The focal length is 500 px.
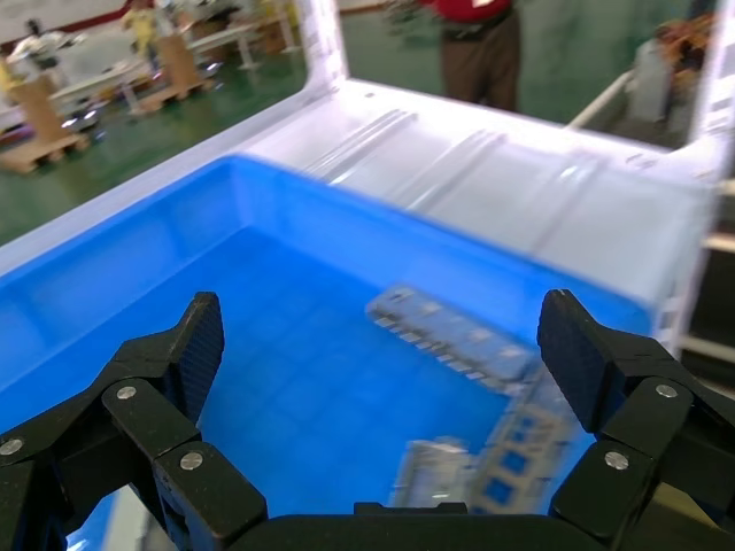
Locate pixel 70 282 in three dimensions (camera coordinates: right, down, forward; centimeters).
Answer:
(-21.9, 0.6, 35.9)

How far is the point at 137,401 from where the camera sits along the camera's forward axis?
100mm

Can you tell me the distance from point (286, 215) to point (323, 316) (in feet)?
0.361

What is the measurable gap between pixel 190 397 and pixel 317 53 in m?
0.685

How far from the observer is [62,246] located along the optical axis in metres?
0.353

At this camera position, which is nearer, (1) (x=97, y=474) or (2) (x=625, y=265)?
(1) (x=97, y=474)

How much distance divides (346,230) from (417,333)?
0.109 m

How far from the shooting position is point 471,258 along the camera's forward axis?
34.1cm

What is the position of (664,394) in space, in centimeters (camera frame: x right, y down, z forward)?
(6.1, 2.4, 10.3)

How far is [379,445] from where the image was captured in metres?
0.299

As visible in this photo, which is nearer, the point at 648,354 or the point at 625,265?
the point at 648,354

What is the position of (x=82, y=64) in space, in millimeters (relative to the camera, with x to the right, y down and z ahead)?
(-2580, -1905, 4414)

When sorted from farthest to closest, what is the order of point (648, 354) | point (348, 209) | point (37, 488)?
point (348, 209)
point (648, 354)
point (37, 488)

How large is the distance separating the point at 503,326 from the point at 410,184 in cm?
24.2

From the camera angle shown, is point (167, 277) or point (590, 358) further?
point (167, 277)

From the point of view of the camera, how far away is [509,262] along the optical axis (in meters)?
0.323

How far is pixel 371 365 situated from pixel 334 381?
0.092ft

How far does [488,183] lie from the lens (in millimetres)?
535

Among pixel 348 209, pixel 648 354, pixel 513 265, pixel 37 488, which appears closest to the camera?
pixel 37 488

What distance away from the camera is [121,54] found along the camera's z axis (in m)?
4.621

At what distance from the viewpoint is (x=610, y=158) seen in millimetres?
541

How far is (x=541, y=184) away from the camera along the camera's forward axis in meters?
0.525

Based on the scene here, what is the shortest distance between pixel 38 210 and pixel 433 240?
391.0 cm
